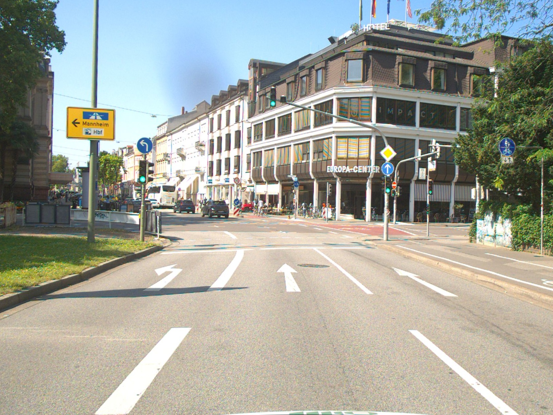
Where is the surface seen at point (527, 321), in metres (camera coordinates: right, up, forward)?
(3.63, -1.57, 7.90)

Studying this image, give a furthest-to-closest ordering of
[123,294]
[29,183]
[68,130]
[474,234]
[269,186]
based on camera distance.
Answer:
1. [269,186]
2. [29,183]
3. [474,234]
4. [68,130]
5. [123,294]

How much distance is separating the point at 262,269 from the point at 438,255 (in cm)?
695

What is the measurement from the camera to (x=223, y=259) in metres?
16.2

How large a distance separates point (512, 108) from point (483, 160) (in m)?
2.23

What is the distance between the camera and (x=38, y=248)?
15904 mm

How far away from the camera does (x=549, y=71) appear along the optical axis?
67.5 ft

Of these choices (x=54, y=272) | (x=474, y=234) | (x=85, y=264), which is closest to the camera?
(x=54, y=272)

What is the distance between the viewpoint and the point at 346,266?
14632 mm

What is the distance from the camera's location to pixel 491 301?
9.64 meters

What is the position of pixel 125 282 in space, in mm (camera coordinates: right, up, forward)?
(-3062, -1447, 11532)

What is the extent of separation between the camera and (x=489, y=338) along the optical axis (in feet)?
21.8

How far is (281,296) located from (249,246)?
1215 centimetres

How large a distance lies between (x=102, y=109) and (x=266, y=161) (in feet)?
157

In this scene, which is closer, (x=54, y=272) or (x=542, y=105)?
(x=54, y=272)

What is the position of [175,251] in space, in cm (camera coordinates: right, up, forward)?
(-350, -145, 1953)

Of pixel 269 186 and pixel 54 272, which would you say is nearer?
pixel 54 272

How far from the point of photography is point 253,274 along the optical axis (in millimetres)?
12547

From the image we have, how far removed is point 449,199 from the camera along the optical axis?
52886 millimetres

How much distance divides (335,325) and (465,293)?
4.38 metres

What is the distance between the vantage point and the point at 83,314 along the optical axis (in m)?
7.92

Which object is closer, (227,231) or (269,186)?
(227,231)

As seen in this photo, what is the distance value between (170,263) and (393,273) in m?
5.97
